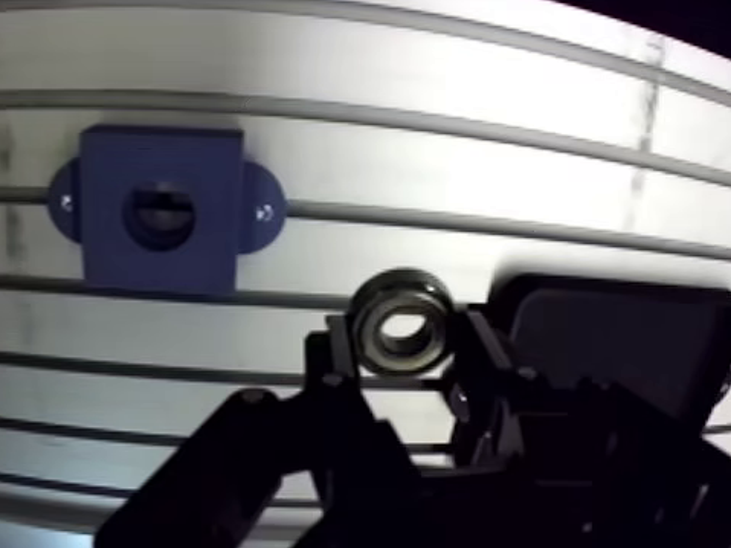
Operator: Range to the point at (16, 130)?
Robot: About 25 cm
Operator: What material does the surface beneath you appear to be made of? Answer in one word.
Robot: Metal
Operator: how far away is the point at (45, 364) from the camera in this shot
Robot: About 30 cm
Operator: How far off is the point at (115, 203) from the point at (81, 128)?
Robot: About 5 cm
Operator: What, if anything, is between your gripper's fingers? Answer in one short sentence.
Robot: A round, ring-shaped bearing is between the fingers.
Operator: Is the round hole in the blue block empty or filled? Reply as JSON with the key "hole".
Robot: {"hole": "empty"}
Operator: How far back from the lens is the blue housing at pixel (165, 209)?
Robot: About 26 cm
